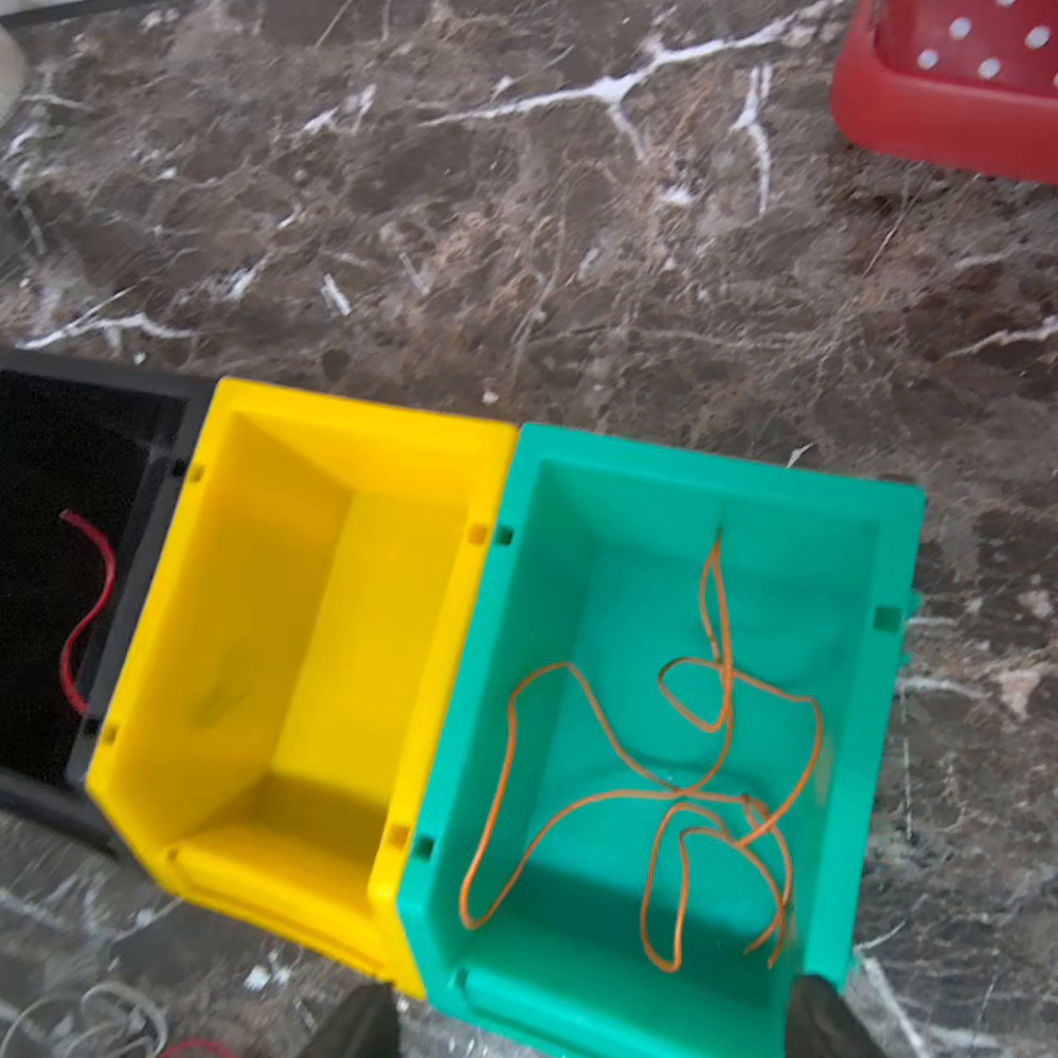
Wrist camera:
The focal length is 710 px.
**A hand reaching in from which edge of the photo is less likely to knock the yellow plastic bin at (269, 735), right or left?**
right

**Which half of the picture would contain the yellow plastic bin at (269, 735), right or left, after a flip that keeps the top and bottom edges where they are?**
right

